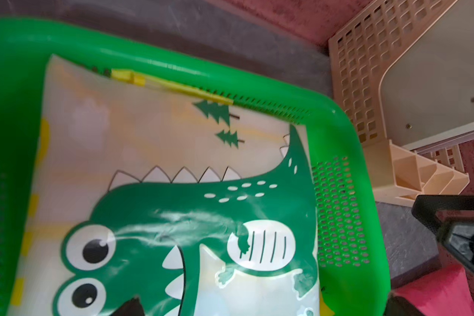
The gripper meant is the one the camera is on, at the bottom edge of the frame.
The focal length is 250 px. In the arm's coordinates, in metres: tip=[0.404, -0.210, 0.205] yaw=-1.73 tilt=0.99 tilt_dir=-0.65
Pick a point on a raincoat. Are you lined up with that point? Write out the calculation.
Raincoat: at (180, 217)
Spot straight below the gripper: (174, 290)
Error right in the image: about -0.005 m (measured parallel to the ground, though from here the point appears right of the landing spot)
Error up in the image: about 0.046 m
Image right, in the arm's axes = (cos(yaw), sin(yaw)) = (cos(-1.73), sin(-1.73)) = (-0.159, -0.987)
Image up, in the arm's axes = (-sin(yaw), cos(yaw)) = (0.987, -0.159)
Move = error right * image right + error up * image up = -0.005 * (-0.159, -0.987) + 0.046 * (0.987, -0.159) = (0.046, -0.002) m
Goal = tip + move = (0.404, -0.210) + (0.046, -0.002) = (0.450, -0.212) m
Length of the move = sqrt(0.046^2 + (-0.002)^2) = 0.046 m
Lined up (within 0.02 m)? 0.046 >= 0.02, so no
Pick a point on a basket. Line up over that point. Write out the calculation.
Basket: at (350, 128)
Spot straight below the gripper: (174, 290)
Error right in the image: about 0.203 m
Error up in the image: about 0.176 m
Image right, in the arm's axes = (cos(yaw), sin(yaw)) = (cos(-1.73), sin(-1.73)) = (-0.159, -0.987)
Image up, in the arm's axes = (-sin(yaw), cos(yaw)) = (0.987, -0.159)
Move = error right * image right + error up * image up = 0.203 * (-0.159, -0.987) + 0.176 * (0.987, -0.159) = (0.141, -0.228) m
Goal = tip + move = (0.404, -0.210) + (0.141, -0.228) = (0.545, -0.438) m
Length of the move = sqrt(0.141^2 + (-0.228)^2) = 0.268 m
Lined up already (within 0.02 m)? 0.268 >= 0.02, so no
